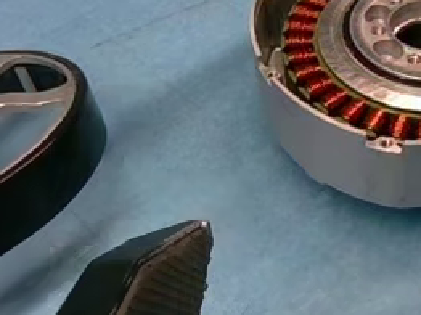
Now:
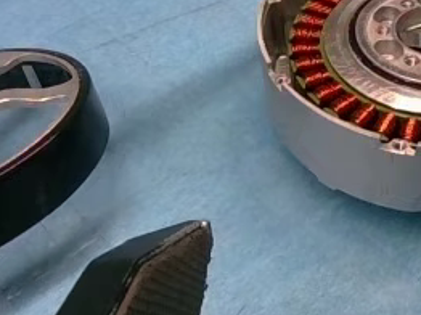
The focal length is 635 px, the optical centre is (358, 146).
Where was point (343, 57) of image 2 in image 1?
[335, 51]
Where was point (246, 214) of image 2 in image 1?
[248, 215]
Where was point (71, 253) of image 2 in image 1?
[72, 258]
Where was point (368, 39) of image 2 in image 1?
[362, 33]
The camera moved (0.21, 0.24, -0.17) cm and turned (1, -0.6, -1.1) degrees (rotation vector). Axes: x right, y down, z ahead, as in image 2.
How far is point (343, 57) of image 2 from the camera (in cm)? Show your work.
Same point in image 1: (335, 51)
Lens distortion: small
Corrected for the turn = (335, 51) rotated by (-1, 0.6, 1.1) degrees = (343, 62)
Parallax in y = 62 − 57 = 5 px, too small to triangulate
Estimated depth ≈ 15.9 cm
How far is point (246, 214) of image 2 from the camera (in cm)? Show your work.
Same point in image 1: (248, 215)
Lens distortion: small
Corrected for the turn = (248, 215) rotated by (-1, 0.6, 1.1) degrees = (253, 224)
Parallax in y = 224 − 214 = 10 px
Pixels from centre = 224 − 146 = 78 px
Depth = (focal length × move down − pixels from centre × move ahead) ÷ parallax = (635 × 0.24 − 78 × (-0.17)) ÷ 10 = (152.4 − (-13.26)) ÷ 10 = 165.66 ÷ 10 = 16.6 cm
